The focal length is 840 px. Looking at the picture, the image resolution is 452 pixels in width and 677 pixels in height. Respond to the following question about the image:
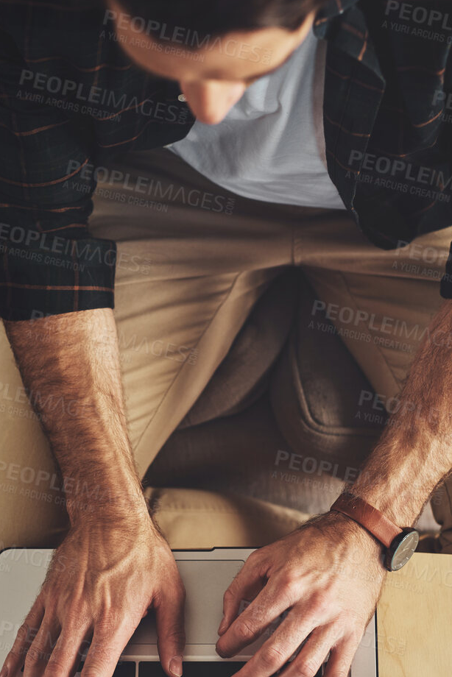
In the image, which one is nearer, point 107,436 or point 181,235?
point 107,436

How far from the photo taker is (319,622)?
2.63ft

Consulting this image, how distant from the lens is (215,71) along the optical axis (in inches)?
27.6

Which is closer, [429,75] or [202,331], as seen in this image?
[429,75]

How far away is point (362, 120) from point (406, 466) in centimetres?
39

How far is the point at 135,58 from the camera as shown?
2.39ft

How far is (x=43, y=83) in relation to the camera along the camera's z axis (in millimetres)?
910

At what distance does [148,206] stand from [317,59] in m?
0.40

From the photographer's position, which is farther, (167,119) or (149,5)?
(167,119)

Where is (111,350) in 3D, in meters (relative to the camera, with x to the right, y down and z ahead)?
(-0.14, 0.02, 1.06)

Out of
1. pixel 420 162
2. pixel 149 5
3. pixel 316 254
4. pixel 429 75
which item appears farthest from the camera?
pixel 316 254

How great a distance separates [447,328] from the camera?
101 centimetres

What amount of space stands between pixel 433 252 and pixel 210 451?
45 centimetres

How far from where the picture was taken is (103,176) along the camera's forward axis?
1259 mm

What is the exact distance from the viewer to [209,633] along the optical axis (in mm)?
814

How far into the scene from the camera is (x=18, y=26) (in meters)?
0.85

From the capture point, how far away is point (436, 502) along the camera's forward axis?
3.94 ft

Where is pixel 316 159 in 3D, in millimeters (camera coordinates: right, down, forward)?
(112, -222, 1065)

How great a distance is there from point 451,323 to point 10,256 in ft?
1.74

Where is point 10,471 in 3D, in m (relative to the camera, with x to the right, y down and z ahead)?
(-0.29, 0.18, 1.13)

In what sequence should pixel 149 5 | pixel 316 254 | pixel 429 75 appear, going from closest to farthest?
pixel 149 5
pixel 429 75
pixel 316 254

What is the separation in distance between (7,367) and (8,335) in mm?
109

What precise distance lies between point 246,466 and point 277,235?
0.35 metres
